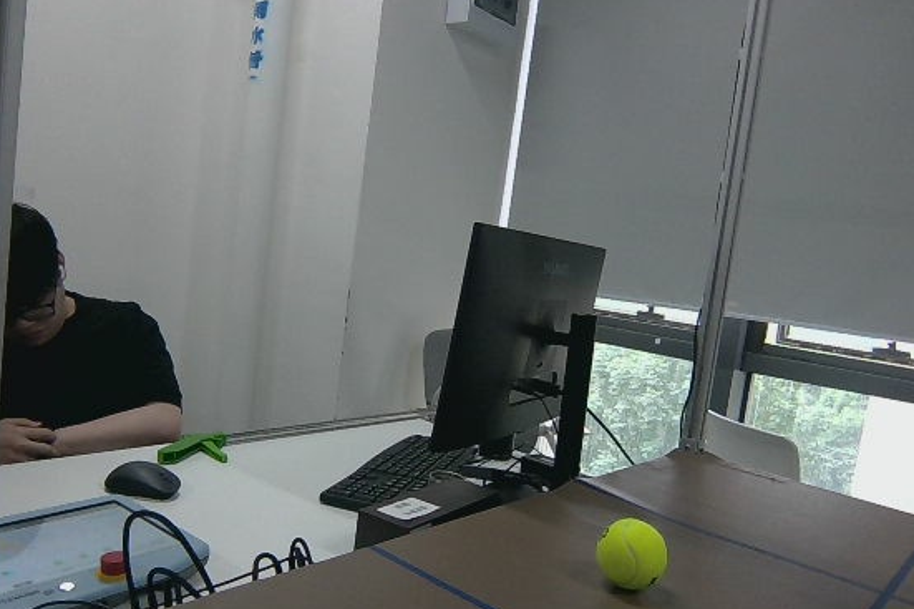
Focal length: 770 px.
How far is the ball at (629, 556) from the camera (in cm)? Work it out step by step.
Real size ≈ 6.7 cm
Endpoints: (608, 578), (656, 530)
Size in pixels = sqrt((656 - 608)^2 + (578 - 530)^2) = 68 px
Depth = focal length * real size / size in pixels = 770 * 6.7 / 68 = 75.9 cm
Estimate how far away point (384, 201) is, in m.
2.474
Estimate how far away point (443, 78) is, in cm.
259.7
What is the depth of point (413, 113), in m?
2.519
